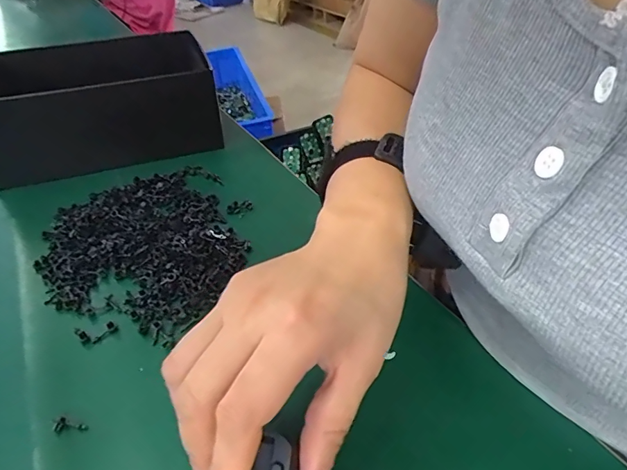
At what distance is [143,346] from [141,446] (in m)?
0.062

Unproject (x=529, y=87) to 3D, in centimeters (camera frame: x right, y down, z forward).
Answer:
(8.3, -5.7, 17.6)

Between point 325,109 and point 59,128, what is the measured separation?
228.5 cm

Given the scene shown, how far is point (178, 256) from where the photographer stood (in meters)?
0.341

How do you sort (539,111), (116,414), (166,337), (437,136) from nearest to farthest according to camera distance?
(539,111)
(437,136)
(116,414)
(166,337)

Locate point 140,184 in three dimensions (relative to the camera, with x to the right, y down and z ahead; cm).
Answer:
(-16.1, -4.7, 41.8)

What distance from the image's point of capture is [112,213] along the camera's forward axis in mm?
386

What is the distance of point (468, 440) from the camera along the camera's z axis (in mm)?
244

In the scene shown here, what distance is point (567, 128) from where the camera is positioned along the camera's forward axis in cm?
16.0

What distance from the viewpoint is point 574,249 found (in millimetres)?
163

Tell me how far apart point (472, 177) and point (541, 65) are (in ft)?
0.164

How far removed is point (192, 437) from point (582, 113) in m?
0.187

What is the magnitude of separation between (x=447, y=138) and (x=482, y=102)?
0.023m

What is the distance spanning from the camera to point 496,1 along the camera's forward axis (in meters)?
0.181

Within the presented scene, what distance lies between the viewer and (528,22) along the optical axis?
0.565 ft

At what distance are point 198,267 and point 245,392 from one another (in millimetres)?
182

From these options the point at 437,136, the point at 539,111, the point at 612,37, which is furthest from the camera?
the point at 437,136

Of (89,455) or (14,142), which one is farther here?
(14,142)

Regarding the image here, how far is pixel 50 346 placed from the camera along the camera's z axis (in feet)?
0.947

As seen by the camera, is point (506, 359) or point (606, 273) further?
point (506, 359)

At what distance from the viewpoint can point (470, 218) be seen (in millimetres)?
201

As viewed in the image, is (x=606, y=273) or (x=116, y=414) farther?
(x=116, y=414)

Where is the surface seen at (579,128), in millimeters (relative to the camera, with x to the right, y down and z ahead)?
(91, -36, 156)
